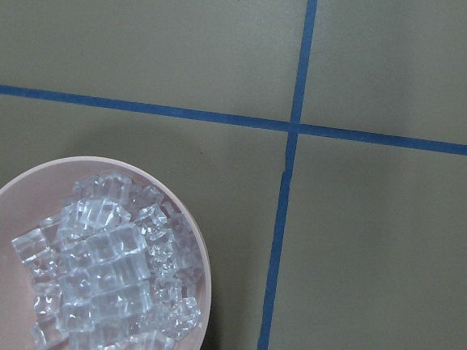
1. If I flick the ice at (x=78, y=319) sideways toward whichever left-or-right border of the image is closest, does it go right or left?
Left
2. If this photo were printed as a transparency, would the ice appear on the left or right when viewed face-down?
Right
